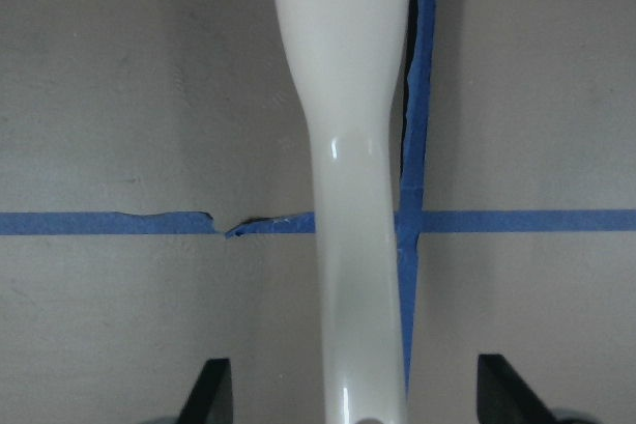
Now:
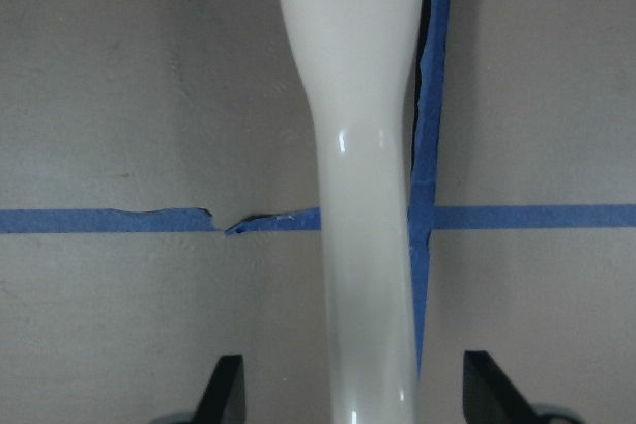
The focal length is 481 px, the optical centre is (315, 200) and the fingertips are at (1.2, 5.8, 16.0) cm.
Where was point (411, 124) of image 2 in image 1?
[400, 134]
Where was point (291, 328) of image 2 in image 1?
[287, 326]
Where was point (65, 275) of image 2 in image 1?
[73, 274]
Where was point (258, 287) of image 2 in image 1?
[256, 287]
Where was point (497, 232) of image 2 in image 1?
[481, 236]
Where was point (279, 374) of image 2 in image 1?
[275, 372]
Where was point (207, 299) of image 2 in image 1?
[208, 298]
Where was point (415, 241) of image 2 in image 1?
[404, 243]
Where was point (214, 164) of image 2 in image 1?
[216, 170]
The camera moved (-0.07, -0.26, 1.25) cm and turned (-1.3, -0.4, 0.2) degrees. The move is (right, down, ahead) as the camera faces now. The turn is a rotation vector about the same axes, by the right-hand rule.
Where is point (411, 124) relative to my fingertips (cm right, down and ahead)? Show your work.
Same point in image 1: (400, 134)
Lens distortion: small
Without the rotation = (400, 134) rotated by (1.3, 0.4, -0.2) degrees = (404, 122)
Shift in x = 404 - 411 = -7 px, too small to triangulate
Estimated depth ≈ 18.2 cm
Right of the camera = (x - centre x) × depth / focal length = (411 - 315) × 18.2 / 481 = 3.6 cm
Down from the camera = (y - centre y) × depth / focal length = (124 - 200) × 18.2 / 481 = -2.9 cm
Offset = (right, down, depth) - fingertips = (3.6, -2.9, 18.2) - (1.2, 5.8, 16.0) = (2.4, -8.7, 2.2) cm
Between the fingers? no
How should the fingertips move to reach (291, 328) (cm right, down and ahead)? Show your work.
Same point in image 1: (287, 326)
Lens distortion: small, but the point shifts too little to triangulate reliably
Estimated depth ≈ 20.9 cm
Right of the camera = (x - centre x) × depth / focal length = (291 - 315) × 20.9 / 481 = -1.0 cm
Down from the camera = (y - centre y) × depth / focal length = (328 - 200) × 20.9 / 481 = 5.6 cm
Offset = (right, down, depth) - fingertips = (-1.0, 5.6, 20.9) - (1.2, 5.8, 16.0) = (-2.2, -0.2, 4.9) cm
Between the fingers? no
